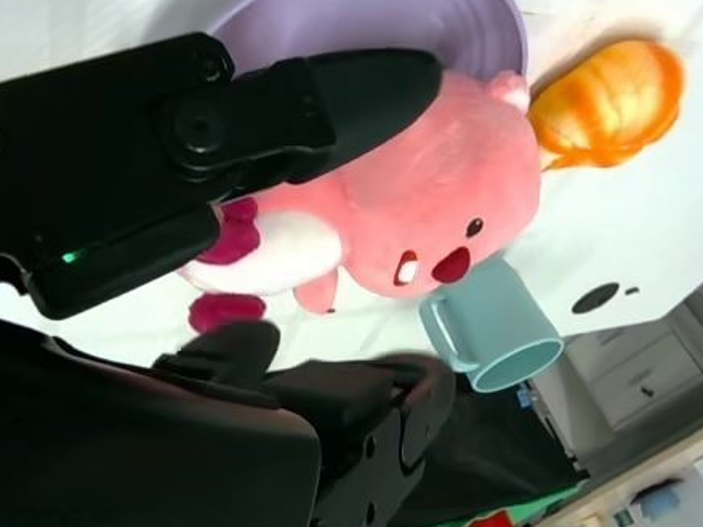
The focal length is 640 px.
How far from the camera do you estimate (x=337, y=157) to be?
0.101 metres

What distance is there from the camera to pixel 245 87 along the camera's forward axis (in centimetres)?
8.8

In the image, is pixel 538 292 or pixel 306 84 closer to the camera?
pixel 306 84

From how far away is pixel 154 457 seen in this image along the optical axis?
0.067 metres

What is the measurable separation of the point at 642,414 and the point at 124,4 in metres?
2.127

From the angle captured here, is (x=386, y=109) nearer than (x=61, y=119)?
No

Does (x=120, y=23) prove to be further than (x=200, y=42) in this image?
Yes

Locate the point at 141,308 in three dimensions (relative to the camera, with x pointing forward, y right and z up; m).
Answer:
(0.418, -0.140, -0.030)

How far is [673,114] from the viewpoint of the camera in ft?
1.245

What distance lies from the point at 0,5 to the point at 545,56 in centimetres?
27.9

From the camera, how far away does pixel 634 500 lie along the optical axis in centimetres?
223.3

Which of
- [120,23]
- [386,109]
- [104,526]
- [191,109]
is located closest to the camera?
[104,526]

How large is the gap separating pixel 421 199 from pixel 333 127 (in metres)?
0.173

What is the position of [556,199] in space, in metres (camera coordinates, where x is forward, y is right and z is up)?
(0.504, 0.162, 0.051)

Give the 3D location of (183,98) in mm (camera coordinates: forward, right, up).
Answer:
(83, -22, 22)

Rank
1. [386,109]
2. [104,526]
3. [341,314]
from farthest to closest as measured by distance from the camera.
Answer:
[341,314] → [386,109] → [104,526]

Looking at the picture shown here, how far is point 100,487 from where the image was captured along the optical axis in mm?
62

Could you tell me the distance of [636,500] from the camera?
87.33 inches

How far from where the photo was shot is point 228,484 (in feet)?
0.241

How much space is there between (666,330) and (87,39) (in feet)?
6.745

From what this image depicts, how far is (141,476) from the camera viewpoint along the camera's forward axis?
65 millimetres

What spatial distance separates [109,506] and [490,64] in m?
0.319
